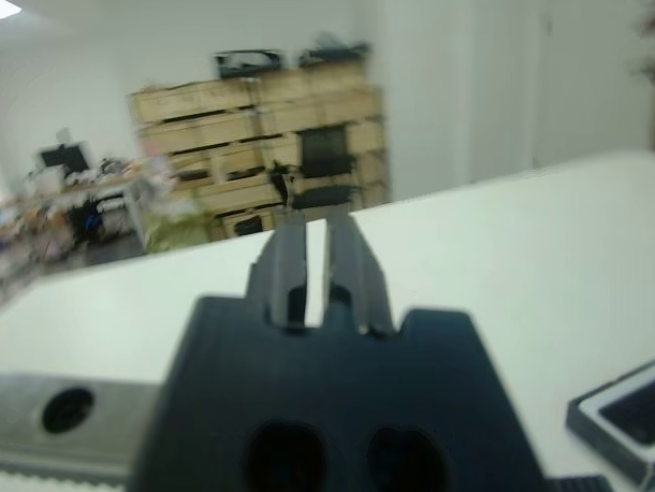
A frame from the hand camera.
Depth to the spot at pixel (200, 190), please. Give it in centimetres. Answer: Approximately 264.3 cm.
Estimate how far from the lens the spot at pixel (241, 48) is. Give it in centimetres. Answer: Approximately 288.7 cm.
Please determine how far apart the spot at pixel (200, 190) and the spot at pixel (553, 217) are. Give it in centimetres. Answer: Approximately 260.5 cm.
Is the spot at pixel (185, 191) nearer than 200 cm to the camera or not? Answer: No.
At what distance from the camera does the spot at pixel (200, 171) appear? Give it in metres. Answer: Approximately 2.842 m.
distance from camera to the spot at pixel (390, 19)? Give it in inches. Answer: Approximately 91.6 in.
